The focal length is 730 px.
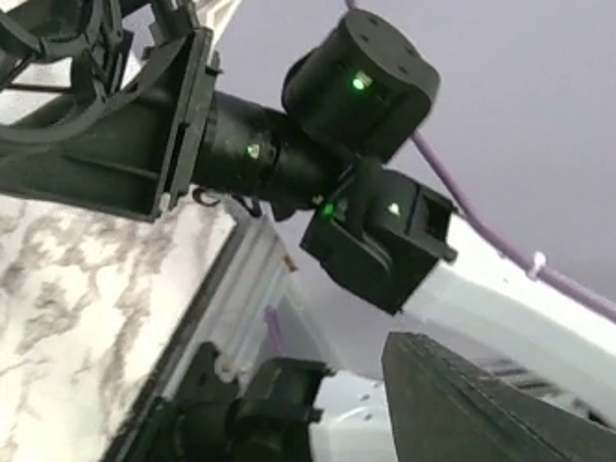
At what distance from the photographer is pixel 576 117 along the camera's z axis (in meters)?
0.71

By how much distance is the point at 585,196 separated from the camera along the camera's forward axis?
759 millimetres

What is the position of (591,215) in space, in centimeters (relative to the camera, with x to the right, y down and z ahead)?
(28.2, -1.5, 76.9)

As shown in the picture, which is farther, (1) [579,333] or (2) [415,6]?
(2) [415,6]

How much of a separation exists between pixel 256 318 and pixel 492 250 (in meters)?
0.39

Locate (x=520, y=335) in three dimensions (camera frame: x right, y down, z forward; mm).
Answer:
(130, 65, 463)

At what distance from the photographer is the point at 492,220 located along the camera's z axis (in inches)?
31.29

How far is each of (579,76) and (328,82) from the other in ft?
1.24

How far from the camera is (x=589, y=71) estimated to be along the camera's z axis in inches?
26.95

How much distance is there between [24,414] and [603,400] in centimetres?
39.1

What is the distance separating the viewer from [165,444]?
61.0 centimetres

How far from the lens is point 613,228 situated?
30.46 inches

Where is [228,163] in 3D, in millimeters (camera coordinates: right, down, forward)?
(-45, -37, 404)

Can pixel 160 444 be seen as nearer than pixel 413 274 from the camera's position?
No

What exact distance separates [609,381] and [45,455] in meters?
0.39

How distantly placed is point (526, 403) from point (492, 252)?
1.196ft

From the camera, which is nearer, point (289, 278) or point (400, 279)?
point (400, 279)

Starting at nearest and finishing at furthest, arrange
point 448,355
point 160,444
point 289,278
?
point 448,355 → point 160,444 → point 289,278

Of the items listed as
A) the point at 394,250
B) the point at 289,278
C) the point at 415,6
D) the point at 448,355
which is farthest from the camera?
the point at 289,278

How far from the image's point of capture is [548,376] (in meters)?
0.47

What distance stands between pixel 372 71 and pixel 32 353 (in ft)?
1.06

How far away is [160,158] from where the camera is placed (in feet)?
1.19

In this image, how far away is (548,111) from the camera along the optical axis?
71.5cm
